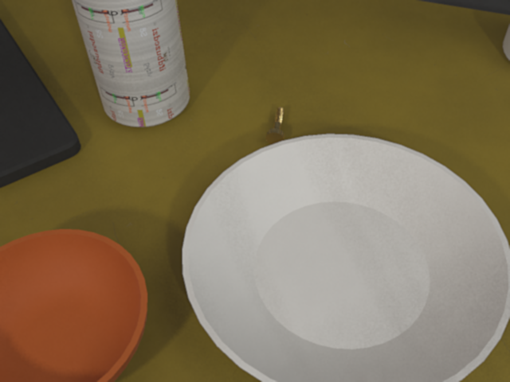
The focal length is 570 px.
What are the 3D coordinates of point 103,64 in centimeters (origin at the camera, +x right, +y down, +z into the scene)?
(-9.3, -7.7, 34.8)

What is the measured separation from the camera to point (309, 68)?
42.7 cm

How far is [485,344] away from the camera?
253mm

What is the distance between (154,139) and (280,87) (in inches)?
3.96

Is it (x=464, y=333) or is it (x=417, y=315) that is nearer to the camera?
(x=464, y=333)

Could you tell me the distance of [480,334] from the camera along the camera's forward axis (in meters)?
0.26

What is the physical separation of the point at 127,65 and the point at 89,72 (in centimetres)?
10.2

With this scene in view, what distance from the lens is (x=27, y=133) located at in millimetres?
371

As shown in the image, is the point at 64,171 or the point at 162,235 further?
the point at 64,171

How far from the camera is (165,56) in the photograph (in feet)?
1.15

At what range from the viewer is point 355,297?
0.963 ft

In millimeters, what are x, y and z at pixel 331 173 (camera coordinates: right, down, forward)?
(45, -10, 340)

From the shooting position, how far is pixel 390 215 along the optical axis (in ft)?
1.07

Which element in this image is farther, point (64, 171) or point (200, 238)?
point (64, 171)

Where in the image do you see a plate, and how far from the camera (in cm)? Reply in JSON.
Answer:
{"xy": [347, 264], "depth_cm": 30.7}

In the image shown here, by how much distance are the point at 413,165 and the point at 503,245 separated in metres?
0.07

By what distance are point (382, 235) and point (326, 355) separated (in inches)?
3.22

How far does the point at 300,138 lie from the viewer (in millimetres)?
342
